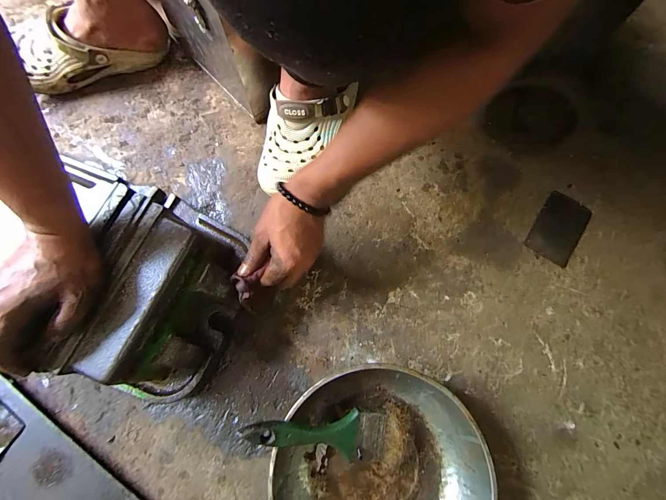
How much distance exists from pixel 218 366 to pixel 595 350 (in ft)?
1.746

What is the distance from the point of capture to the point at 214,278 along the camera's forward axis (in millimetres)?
373

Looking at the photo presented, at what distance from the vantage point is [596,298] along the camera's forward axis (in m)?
0.454

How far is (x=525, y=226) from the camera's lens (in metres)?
0.489

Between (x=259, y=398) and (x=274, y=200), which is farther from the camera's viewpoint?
(x=259, y=398)

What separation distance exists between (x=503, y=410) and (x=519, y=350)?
8.5 cm

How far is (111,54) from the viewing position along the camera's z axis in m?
0.506

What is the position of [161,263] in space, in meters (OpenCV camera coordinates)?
(-0.184, 0.014, 0.325)

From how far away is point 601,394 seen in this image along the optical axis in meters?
0.417

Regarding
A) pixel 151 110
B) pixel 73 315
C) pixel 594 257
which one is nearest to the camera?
pixel 73 315

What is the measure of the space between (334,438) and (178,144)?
50.7 centimetres

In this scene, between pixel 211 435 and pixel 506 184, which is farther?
pixel 506 184

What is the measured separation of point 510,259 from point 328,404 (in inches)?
13.62

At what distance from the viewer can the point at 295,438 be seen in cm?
34.2

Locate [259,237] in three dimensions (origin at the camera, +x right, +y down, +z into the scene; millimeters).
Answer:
(-82, -14, 336)

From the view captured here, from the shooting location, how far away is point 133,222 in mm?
331

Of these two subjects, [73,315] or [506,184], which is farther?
[506,184]

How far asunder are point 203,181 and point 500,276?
49.2 cm

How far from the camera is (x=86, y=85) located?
1.778 ft

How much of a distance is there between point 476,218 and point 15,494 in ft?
2.419

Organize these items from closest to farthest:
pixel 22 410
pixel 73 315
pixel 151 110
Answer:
pixel 73 315 < pixel 22 410 < pixel 151 110

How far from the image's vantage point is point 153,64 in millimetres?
565

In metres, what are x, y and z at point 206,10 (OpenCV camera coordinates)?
(-0.152, -0.287, 0.364)
